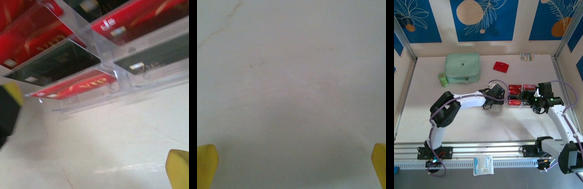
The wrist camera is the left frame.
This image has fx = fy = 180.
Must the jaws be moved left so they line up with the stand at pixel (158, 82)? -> no
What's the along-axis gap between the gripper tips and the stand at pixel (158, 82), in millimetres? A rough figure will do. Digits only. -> 90
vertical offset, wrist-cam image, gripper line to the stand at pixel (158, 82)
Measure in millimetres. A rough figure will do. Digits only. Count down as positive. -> -5
